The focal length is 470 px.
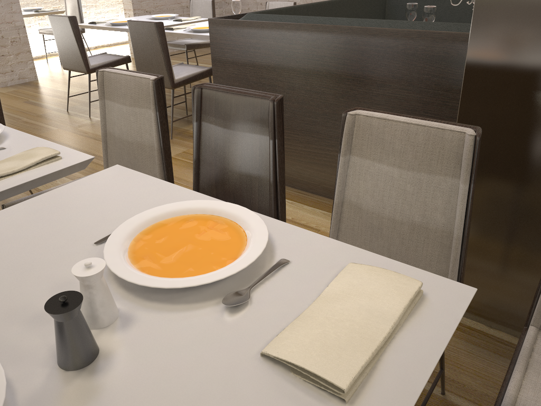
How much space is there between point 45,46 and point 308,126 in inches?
230

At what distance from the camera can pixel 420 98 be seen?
87.7 inches

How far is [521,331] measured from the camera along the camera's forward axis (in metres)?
1.71

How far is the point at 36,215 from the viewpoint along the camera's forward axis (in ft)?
3.61

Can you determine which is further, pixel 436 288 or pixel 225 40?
pixel 225 40

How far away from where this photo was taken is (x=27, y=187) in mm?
1299

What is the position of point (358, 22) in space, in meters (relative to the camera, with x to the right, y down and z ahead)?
(0.46, -0.84, 2.43)

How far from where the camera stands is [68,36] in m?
4.21

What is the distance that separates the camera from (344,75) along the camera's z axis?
243cm

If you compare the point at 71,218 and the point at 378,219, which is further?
the point at 378,219

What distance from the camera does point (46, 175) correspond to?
132 centimetres

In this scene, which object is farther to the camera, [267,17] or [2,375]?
[267,17]

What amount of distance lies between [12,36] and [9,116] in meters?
1.66

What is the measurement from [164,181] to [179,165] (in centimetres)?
209

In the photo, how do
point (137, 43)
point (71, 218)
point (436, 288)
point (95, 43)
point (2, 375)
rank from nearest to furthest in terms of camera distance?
point (2, 375) < point (436, 288) < point (71, 218) < point (137, 43) < point (95, 43)

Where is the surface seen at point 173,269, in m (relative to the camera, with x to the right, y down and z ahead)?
(-0.18, 0.16, 0.86)

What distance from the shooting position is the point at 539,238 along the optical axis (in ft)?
5.10

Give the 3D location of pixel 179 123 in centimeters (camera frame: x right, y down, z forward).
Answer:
(-81, -54, 418)

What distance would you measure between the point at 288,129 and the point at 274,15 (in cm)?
67

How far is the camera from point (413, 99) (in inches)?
88.7

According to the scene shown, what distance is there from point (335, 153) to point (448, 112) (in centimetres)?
67

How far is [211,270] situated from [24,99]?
16.8 ft

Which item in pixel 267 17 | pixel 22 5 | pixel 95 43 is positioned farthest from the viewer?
pixel 95 43
